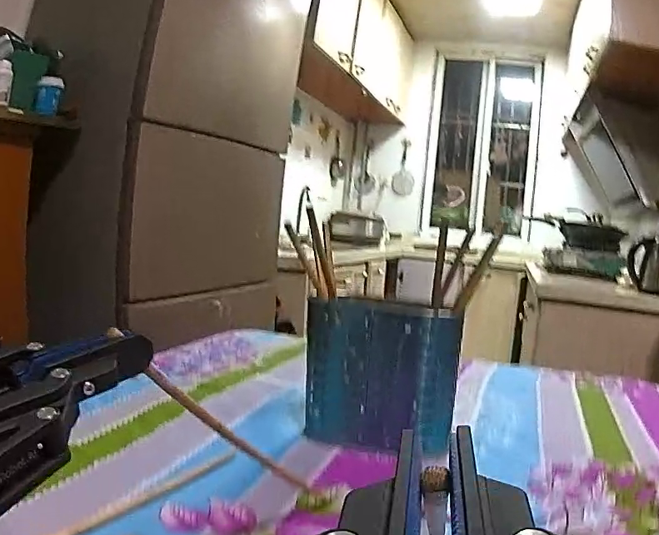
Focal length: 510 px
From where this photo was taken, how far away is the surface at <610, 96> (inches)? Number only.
77.1

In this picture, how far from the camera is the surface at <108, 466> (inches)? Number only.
15.3

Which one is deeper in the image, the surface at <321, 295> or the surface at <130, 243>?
surface at <130, 243>

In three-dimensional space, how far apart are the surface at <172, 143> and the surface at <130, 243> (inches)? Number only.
8.6

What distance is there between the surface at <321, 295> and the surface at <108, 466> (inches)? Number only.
9.9

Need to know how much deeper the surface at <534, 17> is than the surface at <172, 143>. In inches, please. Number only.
68.3

